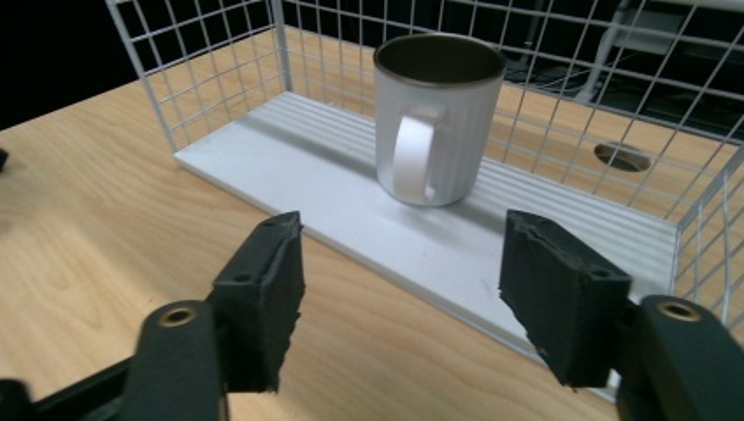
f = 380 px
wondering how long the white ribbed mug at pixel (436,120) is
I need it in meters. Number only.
0.124
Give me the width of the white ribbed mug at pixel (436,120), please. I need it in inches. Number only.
3.0
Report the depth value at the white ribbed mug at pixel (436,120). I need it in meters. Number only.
0.222
